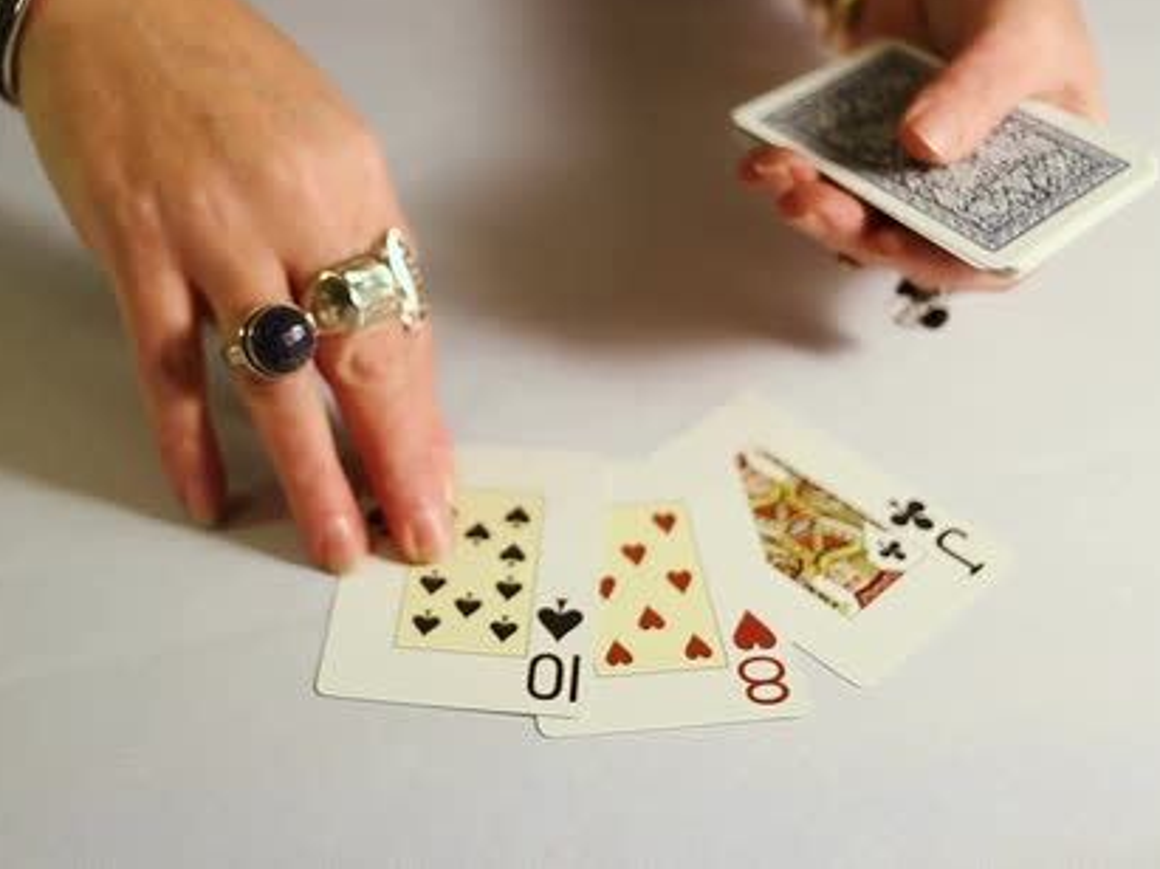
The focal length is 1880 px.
How far is the point at (249,159) from me, looking through this camera?
=> 42.5 cm.
What distance separates the playing card located at (961,196) from the camera?
=> 45.7 cm.
How far does the camera sit from the point at (46,481)?
=> 45.2 cm.
